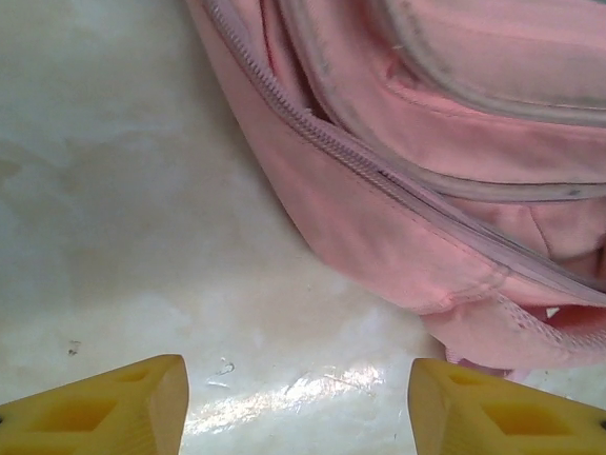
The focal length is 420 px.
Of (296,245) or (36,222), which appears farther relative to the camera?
(296,245)

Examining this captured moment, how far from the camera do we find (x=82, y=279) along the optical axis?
0.483 ft

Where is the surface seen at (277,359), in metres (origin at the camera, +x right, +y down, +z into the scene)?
(-0.011, 0.056, 0.177)

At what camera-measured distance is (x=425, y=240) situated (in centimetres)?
14.1

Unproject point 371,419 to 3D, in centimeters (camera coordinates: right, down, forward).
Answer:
(3.3, 9.1, 19.6)

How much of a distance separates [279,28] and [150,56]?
0.053 m

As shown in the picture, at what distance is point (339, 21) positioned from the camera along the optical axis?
0.140 metres

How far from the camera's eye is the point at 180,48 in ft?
0.531

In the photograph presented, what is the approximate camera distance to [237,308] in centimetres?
17.0

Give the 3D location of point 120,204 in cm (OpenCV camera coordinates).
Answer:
(-6.8, -0.8, 15.3)

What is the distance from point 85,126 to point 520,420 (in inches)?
6.15

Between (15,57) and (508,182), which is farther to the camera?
(508,182)

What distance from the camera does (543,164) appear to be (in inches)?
7.17

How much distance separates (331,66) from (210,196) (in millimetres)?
68

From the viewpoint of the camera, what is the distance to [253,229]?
173 mm

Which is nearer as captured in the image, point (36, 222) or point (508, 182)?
point (36, 222)

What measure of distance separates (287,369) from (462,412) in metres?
0.120

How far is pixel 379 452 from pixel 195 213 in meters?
0.142

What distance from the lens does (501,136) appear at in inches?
6.88

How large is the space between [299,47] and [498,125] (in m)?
0.091

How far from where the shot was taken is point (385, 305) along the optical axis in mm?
199
